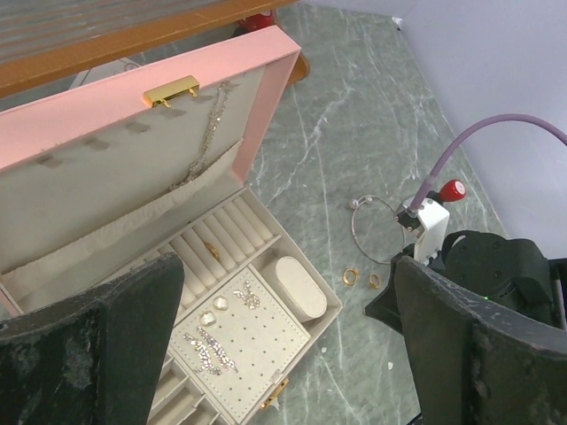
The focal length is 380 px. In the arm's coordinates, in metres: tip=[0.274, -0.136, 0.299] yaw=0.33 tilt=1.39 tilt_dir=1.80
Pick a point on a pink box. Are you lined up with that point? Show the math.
Pink box: pixel (86, 183)
Spot straight below the gripper: (149, 349)
Offset right in the image ≈ -0.082 m
Offset up in the image ≈ 0.072 m
Image right, in the arm's axes = (cos(yaw), sin(yaw)) = (cos(0.33), sin(0.33)) = (0.946, 0.324)
Image up, in the arm's axes = (-sin(yaw), cos(yaw)) = (-0.324, 0.946)
Move = offset right × image right + offset up × image up = -0.082 × (0.946, 0.324) + 0.072 × (-0.324, 0.946) = (-0.101, 0.042) m
Goal = tip + move = (0.274, -0.136) + (-0.101, 0.042) = (0.173, -0.094) m
Distance to move = √((-0.101)² + 0.042²) = 0.109 m
Lined up (within 0.02 m)? 0.109 ≥ 0.02, so no
